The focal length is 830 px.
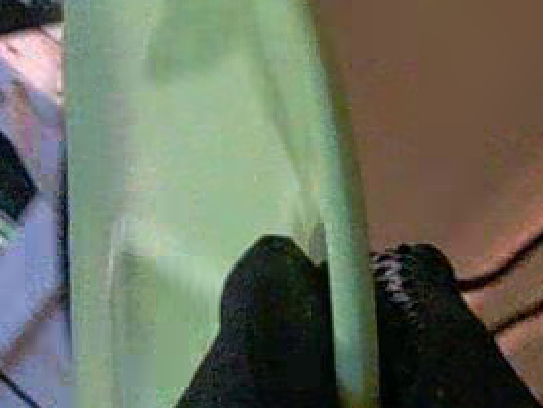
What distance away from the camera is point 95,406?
0.223m

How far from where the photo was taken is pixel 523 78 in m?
0.361

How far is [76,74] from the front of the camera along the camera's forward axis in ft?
0.711

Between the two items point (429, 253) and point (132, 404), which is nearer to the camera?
point (429, 253)

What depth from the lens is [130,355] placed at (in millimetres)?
202

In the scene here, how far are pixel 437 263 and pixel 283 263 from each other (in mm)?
16

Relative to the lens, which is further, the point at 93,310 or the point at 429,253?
the point at 93,310

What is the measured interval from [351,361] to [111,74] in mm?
142

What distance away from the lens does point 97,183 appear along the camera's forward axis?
0.214m

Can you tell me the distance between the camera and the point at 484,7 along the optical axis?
35.5 cm

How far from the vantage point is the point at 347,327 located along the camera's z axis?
7.2cm

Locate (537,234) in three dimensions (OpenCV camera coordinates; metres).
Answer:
(0.124, 0.015, 0.381)

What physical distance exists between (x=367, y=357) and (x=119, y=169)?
139 mm

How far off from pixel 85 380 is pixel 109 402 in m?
0.017

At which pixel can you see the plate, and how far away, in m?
(197, 263), 0.166 m

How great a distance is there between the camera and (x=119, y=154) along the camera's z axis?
199 mm

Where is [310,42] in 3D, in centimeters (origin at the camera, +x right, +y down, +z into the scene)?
(0.4, -1.6, 8.1)
